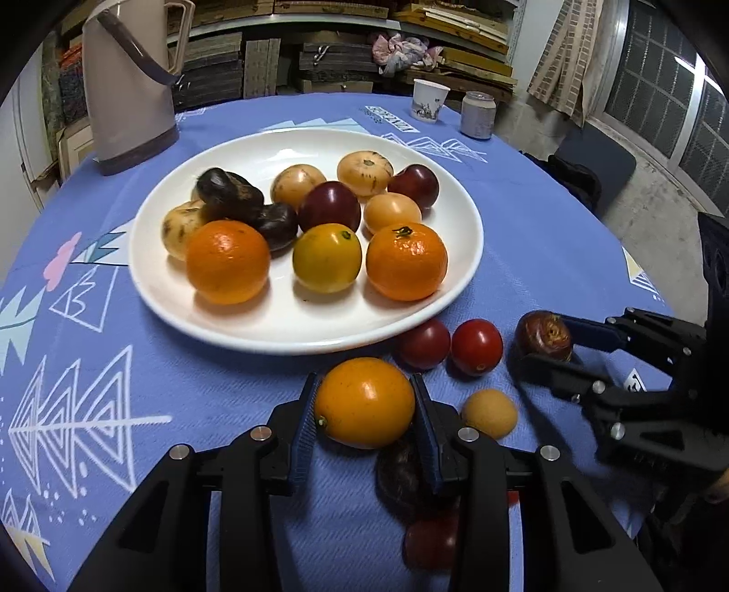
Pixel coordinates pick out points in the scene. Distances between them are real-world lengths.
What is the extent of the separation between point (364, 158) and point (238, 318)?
0.159 meters

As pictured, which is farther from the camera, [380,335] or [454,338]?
[454,338]

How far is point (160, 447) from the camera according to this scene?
99 millimetres

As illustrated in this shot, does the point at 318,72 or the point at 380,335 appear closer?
the point at 380,335

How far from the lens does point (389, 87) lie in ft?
3.642

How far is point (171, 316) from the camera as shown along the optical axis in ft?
0.346

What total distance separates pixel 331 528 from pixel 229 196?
0.541 feet

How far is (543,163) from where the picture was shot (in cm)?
102.5

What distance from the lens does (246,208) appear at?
0.437 ft

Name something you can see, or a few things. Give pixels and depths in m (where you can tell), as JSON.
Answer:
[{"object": "white plate", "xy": [292, 324], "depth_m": 0.145}, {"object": "dark brown water chestnut", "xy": [545, 337]}, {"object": "beige thermos jug", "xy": [130, 87]}, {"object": "yellow-orange citrus fruit", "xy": [365, 403], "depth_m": 0.092}, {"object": "small tan fruit", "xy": [490, 413], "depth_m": 0.113}, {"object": "blue-clothed table", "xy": [524, 237], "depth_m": 0.244}]

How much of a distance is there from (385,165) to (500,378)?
0.591 feet

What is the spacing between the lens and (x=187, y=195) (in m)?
0.189

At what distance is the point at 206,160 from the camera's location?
20.3 centimetres

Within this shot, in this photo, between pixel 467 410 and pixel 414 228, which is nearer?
pixel 467 410

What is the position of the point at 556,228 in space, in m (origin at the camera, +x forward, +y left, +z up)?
(0.270, -0.229, 0.098)

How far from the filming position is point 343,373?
0.100 m

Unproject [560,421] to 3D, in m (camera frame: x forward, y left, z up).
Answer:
(0.133, -0.121, -0.070)

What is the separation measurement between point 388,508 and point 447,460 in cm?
5.7
